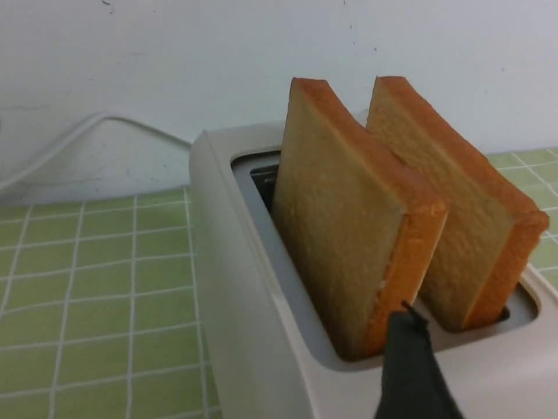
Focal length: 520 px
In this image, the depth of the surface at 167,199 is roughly 557 mm.
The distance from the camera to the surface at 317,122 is 212 mm.
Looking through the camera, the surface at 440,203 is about 165 mm away.
